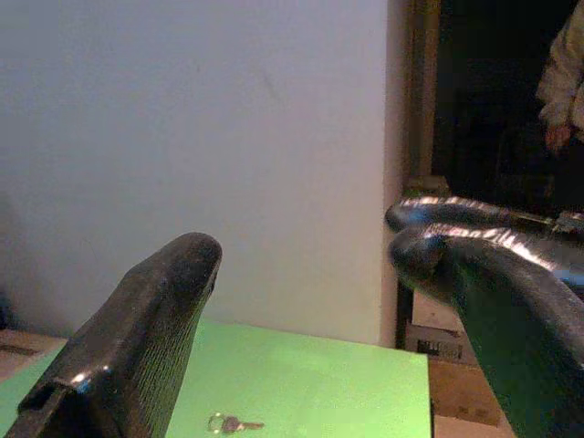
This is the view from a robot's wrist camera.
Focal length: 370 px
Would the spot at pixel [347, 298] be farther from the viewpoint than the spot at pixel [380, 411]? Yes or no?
yes

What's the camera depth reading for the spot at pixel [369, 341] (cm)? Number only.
60.5

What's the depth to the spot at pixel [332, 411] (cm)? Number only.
46.9

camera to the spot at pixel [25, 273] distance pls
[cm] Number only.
78.8

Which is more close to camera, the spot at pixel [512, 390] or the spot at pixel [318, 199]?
spot at pixel [512, 390]

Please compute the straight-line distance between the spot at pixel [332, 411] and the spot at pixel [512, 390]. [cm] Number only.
44.6

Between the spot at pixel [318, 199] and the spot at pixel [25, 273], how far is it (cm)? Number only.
67.2

